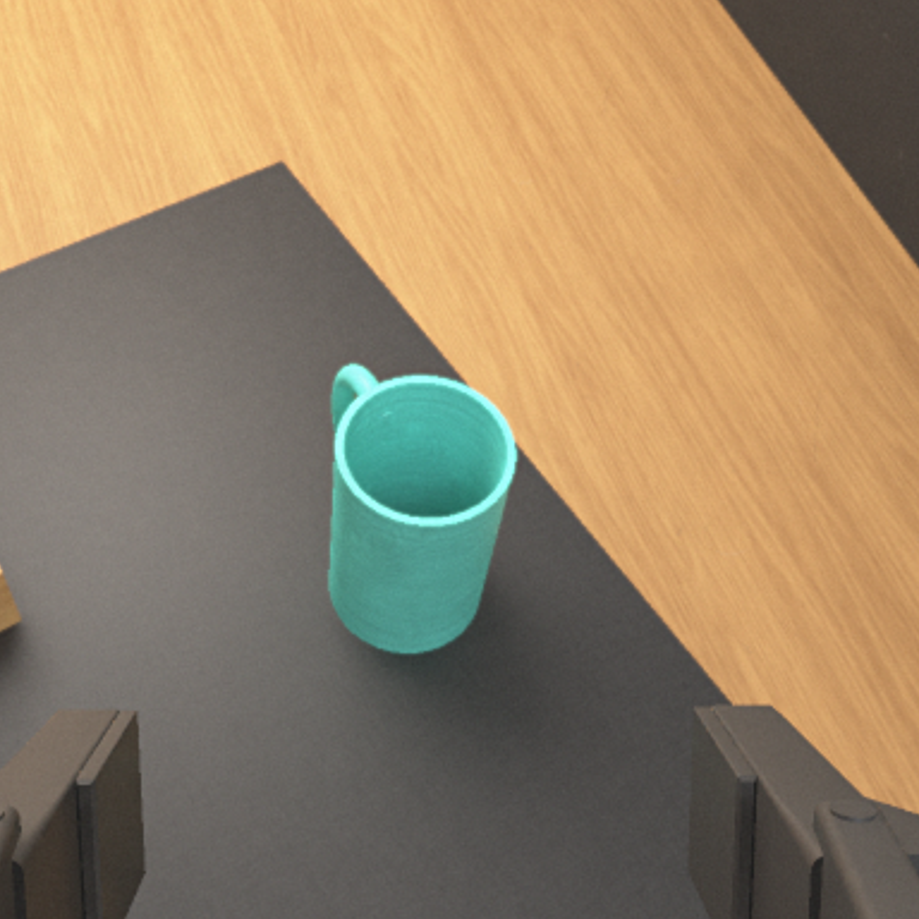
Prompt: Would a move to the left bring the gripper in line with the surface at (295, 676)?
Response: Yep

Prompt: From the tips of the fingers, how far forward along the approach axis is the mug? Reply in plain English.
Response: Roughly 37.0 centimeters.

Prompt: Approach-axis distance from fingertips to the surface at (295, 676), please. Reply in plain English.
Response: 34.7 centimeters from the fingertips.

